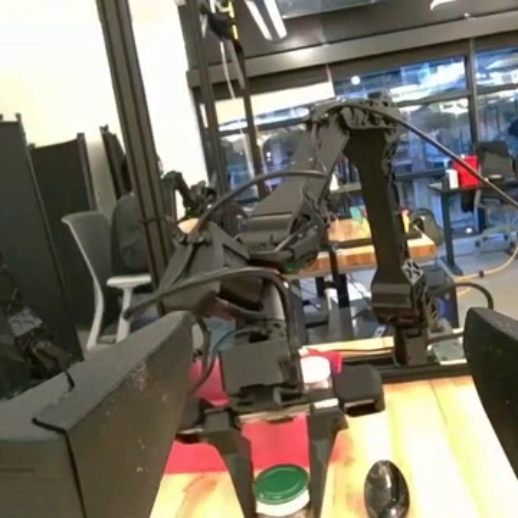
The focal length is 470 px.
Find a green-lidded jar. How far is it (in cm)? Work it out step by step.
Location: (287, 497)
Opposite edges: (255, 491), (308, 491)
Span in the image = 308 - 255 = 53 px
Actual span ≈ 4.3 cm
Distance = focal length × actual span / span in the image = 470 × 4.3 / 53 = 38.1 cm
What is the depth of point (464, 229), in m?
4.63
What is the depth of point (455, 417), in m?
0.59
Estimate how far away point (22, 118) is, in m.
3.67
